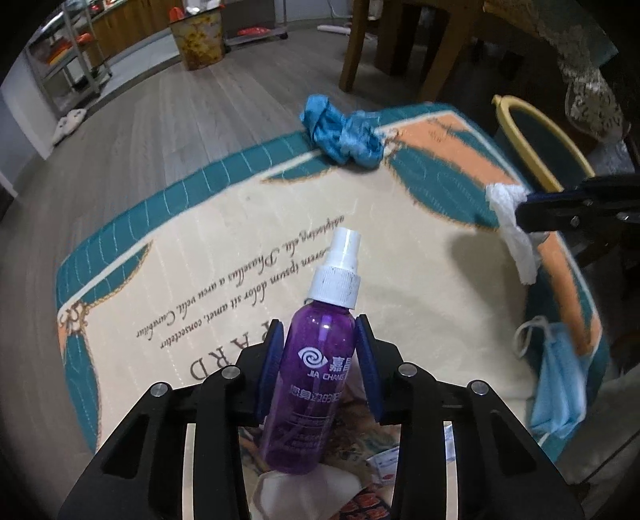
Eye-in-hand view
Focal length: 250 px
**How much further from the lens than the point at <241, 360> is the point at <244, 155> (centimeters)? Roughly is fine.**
10

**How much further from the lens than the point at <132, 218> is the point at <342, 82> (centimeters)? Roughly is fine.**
44

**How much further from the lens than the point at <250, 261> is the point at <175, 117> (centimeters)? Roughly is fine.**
42

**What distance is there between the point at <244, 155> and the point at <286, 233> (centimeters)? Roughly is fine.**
8

